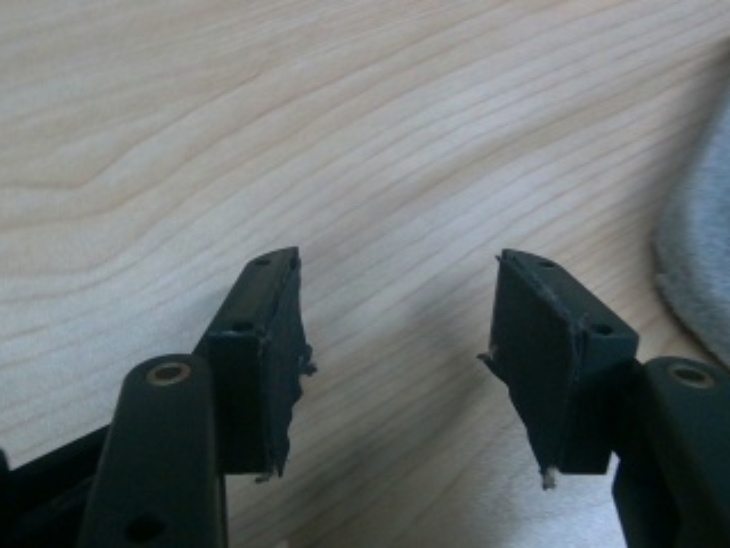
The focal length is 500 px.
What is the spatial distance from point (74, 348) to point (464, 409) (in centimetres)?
8.9

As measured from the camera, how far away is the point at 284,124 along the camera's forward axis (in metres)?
0.14

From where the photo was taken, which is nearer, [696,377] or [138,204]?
[696,377]

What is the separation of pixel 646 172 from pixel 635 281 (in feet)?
0.12

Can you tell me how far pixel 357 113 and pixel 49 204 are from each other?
86mm

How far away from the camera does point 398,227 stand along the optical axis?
0.13 m

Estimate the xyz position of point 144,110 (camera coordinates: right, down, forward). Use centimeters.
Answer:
(-6.3, -4.6, 13.8)

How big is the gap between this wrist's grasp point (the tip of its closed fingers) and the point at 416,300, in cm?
0.8

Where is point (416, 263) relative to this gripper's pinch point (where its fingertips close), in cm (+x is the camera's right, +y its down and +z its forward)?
(0.5, -0.9, 1.1)

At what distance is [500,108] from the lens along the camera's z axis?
0.15 meters

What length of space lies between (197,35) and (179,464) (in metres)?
0.14

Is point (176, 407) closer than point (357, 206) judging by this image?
Yes

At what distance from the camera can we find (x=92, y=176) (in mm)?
128

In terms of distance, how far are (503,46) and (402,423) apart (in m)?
0.12

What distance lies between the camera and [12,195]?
0.12m

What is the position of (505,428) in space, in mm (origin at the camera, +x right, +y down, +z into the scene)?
(30, 33, 108)

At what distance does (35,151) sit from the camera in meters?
0.13

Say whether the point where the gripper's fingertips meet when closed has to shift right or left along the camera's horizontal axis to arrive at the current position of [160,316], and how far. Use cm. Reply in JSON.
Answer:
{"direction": "left", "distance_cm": 5.5}

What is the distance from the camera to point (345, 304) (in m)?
0.12

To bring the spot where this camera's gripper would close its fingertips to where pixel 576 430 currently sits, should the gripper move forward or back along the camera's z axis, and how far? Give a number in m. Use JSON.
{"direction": "back", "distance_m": 0.039}

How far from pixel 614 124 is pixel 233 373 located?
0.13 metres

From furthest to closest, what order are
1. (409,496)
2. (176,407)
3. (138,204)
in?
(138,204) > (409,496) > (176,407)

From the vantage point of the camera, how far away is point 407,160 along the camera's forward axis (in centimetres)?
13.7

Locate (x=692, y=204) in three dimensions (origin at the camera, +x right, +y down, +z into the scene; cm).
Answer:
(7.6, -1.6, 11.5)

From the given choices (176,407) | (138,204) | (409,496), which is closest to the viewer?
(176,407)

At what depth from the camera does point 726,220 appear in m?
0.11

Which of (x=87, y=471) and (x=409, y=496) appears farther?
(x=409, y=496)
